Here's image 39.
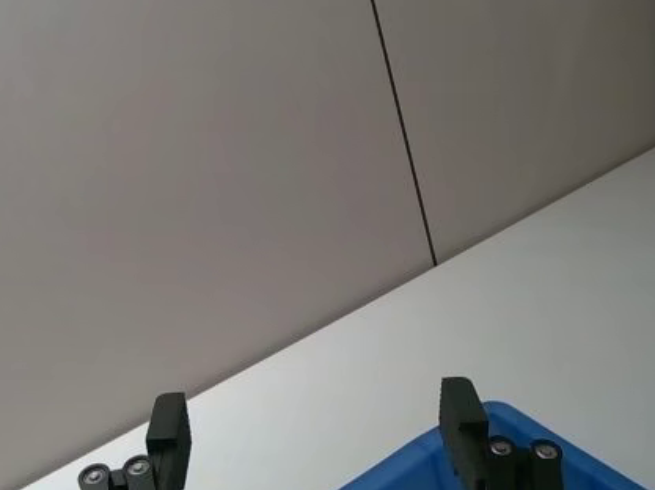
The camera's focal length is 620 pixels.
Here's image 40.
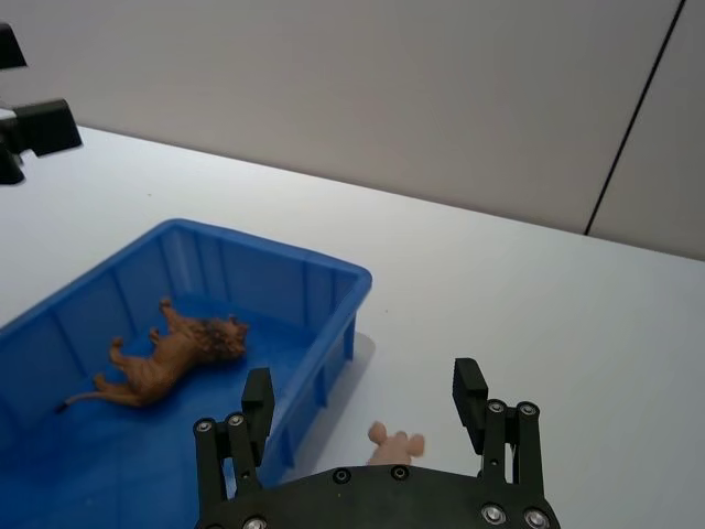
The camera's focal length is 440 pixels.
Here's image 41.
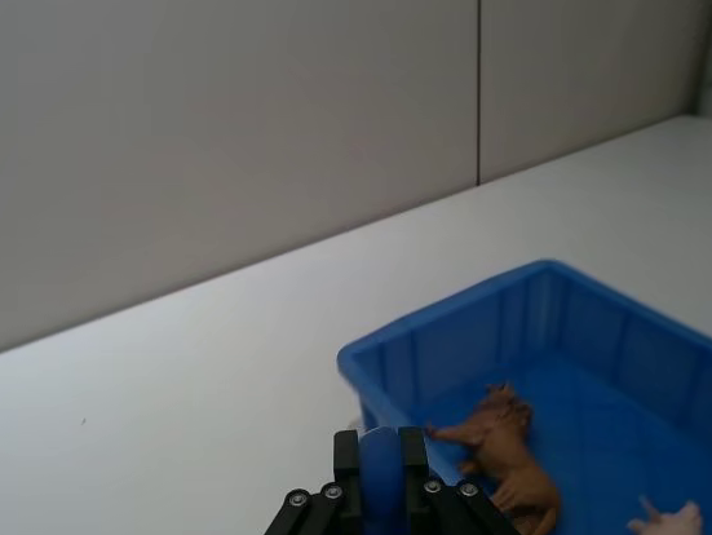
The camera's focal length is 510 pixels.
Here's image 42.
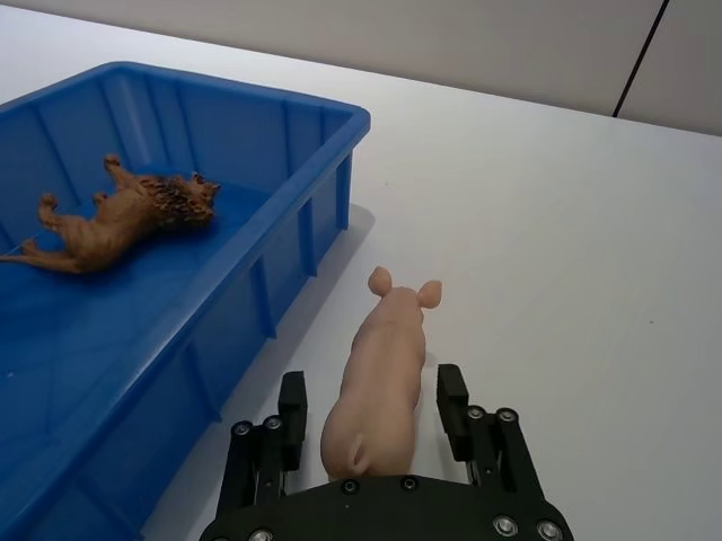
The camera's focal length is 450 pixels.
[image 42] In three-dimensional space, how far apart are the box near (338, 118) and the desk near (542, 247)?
approximately 0.150 m
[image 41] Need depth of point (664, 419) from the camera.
approximately 0.303 m
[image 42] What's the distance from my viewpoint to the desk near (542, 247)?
approximately 0.284 m
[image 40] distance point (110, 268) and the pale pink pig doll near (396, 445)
approximately 0.222 m
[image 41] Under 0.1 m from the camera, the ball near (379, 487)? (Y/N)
N
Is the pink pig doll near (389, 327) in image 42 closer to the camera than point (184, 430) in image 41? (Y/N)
Y
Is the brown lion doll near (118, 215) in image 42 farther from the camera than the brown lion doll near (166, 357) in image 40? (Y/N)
N
